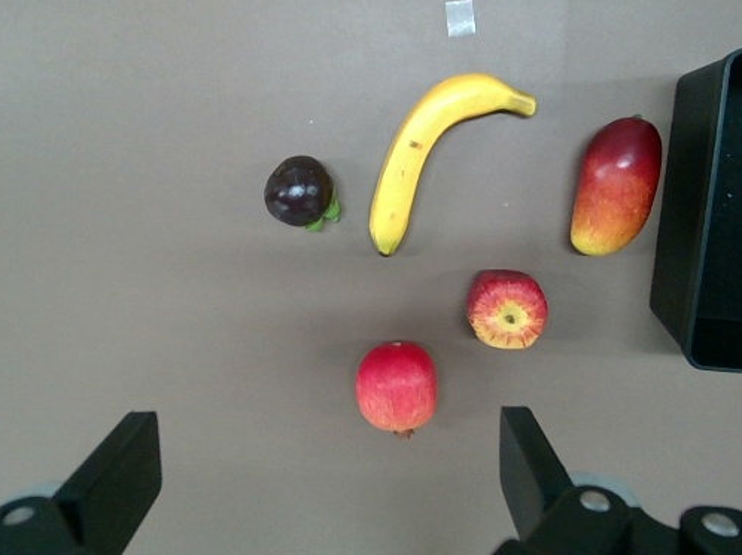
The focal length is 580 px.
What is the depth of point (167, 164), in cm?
55.1
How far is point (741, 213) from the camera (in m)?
0.511
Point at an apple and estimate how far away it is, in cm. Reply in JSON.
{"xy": [505, 298], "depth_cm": 47.8}
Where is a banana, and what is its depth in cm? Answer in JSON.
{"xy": [462, 97], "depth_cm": 48.5}
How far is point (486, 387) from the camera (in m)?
0.557
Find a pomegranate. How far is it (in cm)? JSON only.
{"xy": [397, 383], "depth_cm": 49.7}
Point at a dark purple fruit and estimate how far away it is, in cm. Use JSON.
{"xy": [300, 189], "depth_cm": 49.0}
